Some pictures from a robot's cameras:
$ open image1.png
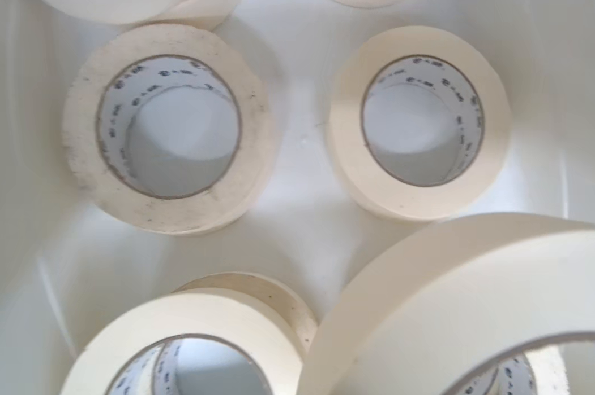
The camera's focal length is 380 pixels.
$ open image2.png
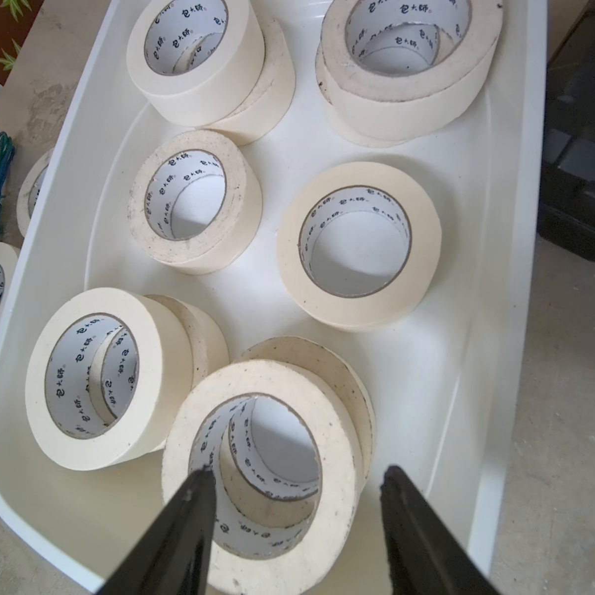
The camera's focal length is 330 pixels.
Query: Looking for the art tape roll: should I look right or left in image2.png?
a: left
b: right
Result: a
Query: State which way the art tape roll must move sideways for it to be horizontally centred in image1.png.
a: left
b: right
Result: a
